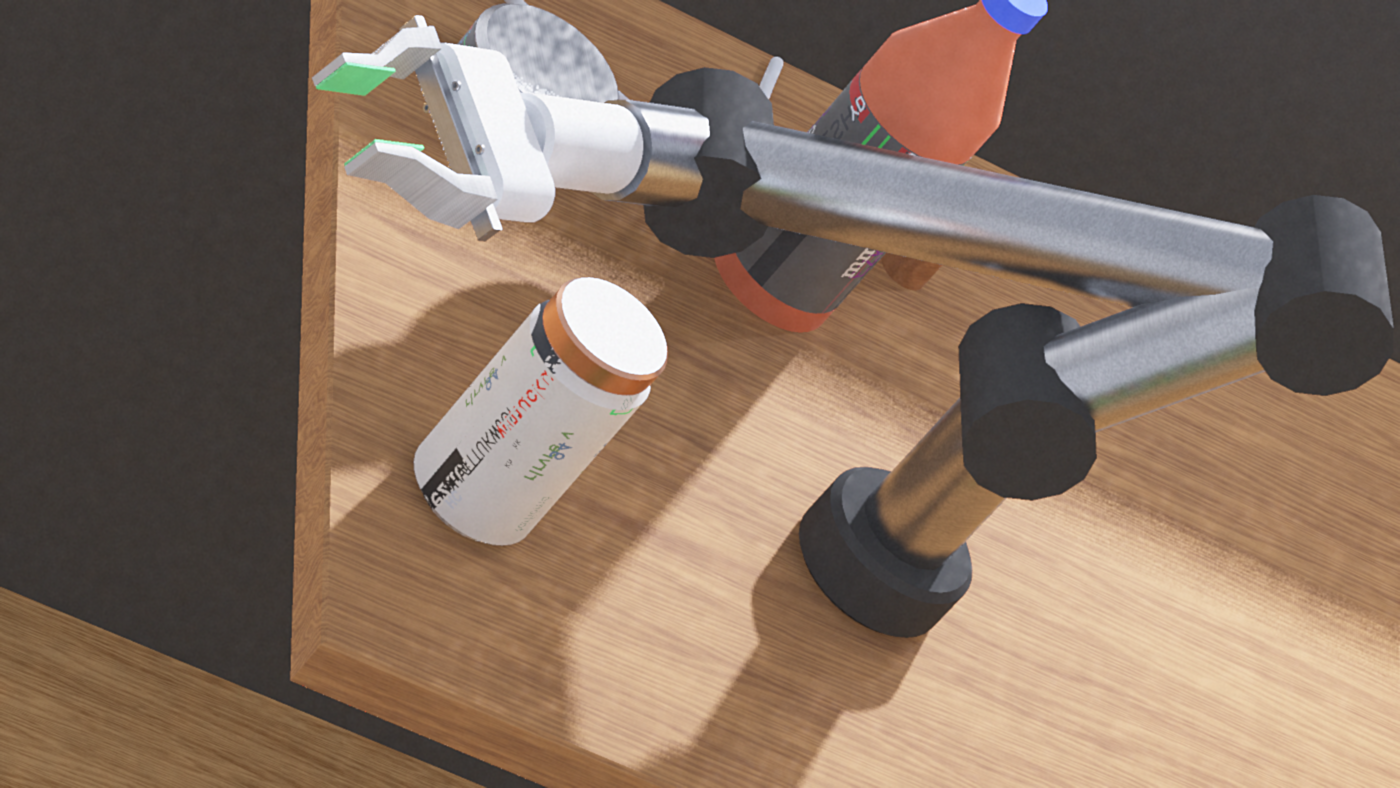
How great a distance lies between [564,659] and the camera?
238.2 cm

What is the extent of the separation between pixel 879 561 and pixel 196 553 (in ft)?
3.394

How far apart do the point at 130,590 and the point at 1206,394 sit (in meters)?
0.915

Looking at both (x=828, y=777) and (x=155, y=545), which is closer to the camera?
(x=828, y=777)

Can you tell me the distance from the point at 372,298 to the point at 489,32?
0.197 metres

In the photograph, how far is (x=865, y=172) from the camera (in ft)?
8.230

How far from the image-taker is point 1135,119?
3229 mm

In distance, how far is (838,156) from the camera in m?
2.519

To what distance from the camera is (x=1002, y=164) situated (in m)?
3.250

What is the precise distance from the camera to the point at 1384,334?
2.408 metres

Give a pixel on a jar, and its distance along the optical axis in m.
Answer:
(540, 411), 2.344 m

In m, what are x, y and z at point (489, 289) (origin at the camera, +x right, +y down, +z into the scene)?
(-0.101, -0.050, 2.532)

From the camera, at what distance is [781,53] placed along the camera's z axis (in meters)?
3.183

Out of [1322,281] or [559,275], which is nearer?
[1322,281]

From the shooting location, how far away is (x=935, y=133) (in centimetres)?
256.8

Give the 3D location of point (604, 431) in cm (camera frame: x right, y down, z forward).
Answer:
(-4.3, 1.7, 235.5)

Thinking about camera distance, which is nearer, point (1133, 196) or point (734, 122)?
point (734, 122)

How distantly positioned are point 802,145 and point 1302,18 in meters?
0.730
